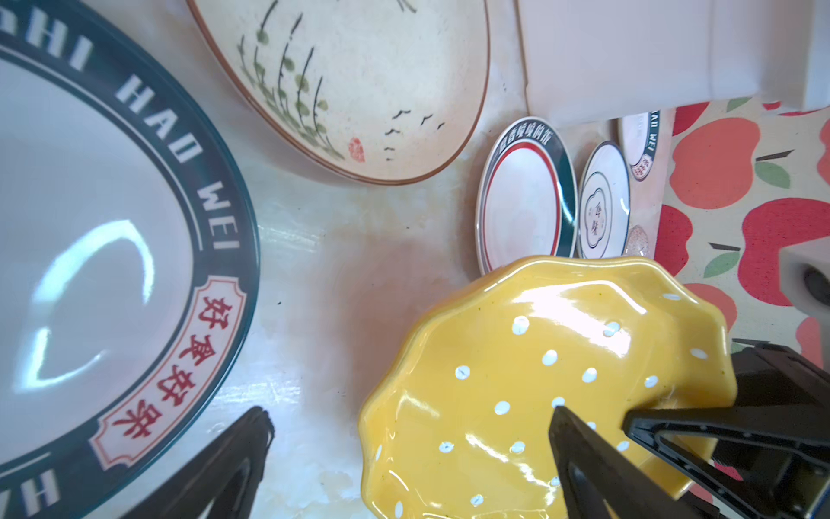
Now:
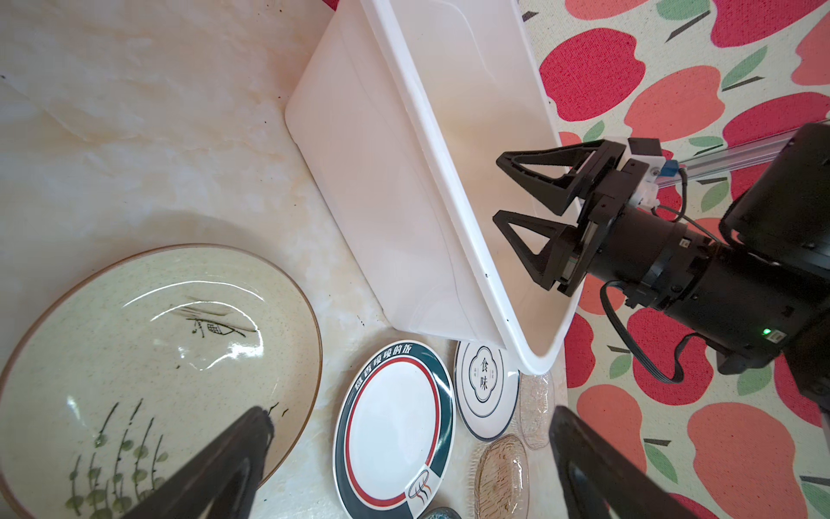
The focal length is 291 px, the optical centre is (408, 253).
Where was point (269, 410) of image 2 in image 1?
[422, 120]
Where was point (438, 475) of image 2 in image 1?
hidden
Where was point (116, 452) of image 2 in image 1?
[278, 63]
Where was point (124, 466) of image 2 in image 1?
[286, 87]
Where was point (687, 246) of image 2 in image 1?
out of view
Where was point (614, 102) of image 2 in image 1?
out of view
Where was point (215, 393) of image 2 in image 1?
[373, 62]
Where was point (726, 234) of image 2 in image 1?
moved
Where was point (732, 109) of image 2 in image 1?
out of view
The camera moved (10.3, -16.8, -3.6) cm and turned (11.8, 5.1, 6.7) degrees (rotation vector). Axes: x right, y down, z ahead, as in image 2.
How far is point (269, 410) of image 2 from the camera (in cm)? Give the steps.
Match in image 1: (422, 120)
Lens distortion: small, but non-square pixels can throw off triangulation
Estimated depth ≈ 24.8 cm
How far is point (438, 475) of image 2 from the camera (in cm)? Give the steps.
Match in image 1: hidden, so can't triangulate
Estimated depth ≈ 36.0 cm
